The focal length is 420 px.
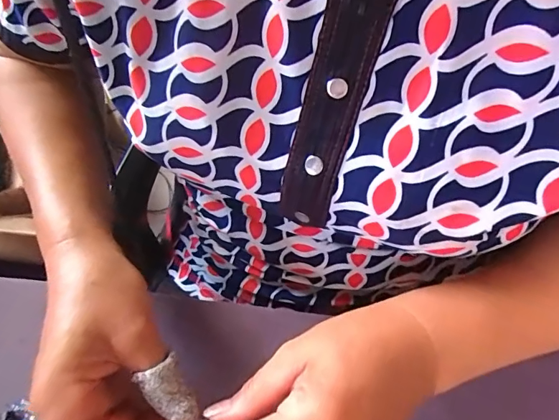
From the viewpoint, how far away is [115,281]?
0.774 feet

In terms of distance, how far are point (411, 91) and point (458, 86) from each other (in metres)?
0.02

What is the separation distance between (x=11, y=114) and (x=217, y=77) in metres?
0.19

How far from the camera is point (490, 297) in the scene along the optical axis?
0.24m

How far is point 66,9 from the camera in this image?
0.26 meters

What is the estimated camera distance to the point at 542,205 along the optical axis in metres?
0.21

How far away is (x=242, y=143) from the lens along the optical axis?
0.24 m

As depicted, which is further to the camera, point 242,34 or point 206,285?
point 206,285

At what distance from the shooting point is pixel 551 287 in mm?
257

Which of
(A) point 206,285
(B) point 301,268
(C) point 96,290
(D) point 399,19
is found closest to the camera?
(D) point 399,19

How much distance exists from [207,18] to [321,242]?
0.16 metres

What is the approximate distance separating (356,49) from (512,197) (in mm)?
106

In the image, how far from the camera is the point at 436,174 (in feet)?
0.68

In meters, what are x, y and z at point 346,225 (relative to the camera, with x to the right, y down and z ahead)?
(0.039, 0.009, 0.249)

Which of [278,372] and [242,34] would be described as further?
[278,372]

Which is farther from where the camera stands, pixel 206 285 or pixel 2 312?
pixel 206 285

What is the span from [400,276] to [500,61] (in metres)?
0.17

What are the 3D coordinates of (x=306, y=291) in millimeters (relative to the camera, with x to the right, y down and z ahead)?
(23, 68, 359)

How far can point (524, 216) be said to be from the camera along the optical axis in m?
0.21

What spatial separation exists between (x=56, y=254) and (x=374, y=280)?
0.22 m

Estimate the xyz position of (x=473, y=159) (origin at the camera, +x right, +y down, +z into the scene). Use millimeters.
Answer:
(93, -25, 204)

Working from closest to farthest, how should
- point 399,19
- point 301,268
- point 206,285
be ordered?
1. point 399,19
2. point 301,268
3. point 206,285

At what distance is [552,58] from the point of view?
0.571 feet
